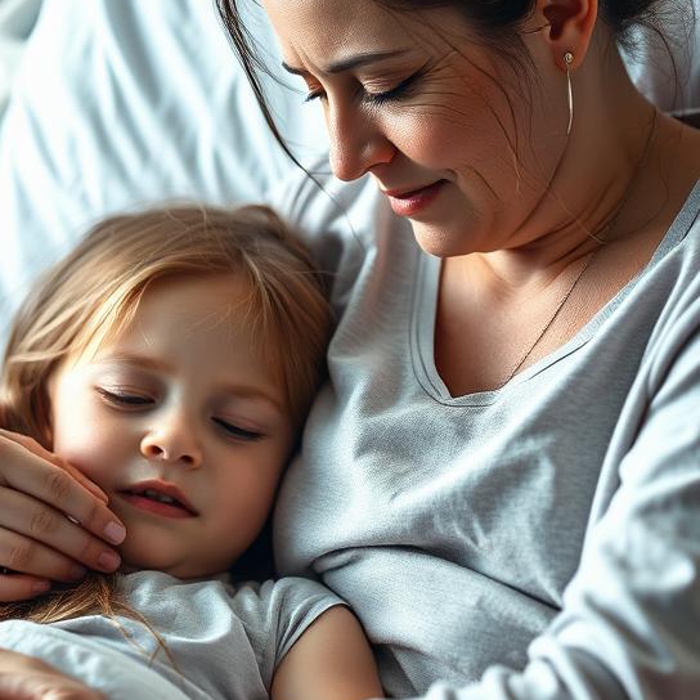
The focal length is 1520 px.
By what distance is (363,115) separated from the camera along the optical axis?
105 cm

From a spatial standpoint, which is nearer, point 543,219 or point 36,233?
point 543,219

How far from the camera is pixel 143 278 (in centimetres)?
117

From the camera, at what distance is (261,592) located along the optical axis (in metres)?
1.12

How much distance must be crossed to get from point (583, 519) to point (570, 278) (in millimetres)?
203

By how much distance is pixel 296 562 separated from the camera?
1144 mm

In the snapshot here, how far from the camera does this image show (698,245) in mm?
1005

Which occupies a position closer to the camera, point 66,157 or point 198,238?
point 198,238

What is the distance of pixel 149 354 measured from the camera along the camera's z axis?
1.14m

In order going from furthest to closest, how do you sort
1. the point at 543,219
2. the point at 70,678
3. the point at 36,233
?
the point at 36,233 > the point at 543,219 > the point at 70,678

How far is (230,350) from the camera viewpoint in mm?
1148

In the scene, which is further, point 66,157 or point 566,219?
point 66,157

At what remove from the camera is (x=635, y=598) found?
85 centimetres

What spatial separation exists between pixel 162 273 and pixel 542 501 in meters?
0.36

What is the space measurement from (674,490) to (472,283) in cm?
37

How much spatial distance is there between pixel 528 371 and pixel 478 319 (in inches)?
4.8

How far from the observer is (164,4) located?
1.57 m

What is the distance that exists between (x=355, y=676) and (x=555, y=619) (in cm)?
15

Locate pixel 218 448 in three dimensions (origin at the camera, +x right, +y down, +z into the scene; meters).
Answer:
(-0.10, 0.07, 1.14)

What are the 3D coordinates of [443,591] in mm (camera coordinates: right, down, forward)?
(63, 164, 1033)

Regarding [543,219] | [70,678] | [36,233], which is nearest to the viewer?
[70,678]

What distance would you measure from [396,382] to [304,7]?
11.5 inches

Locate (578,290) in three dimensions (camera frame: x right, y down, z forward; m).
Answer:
(0.16, -0.04, 1.10)
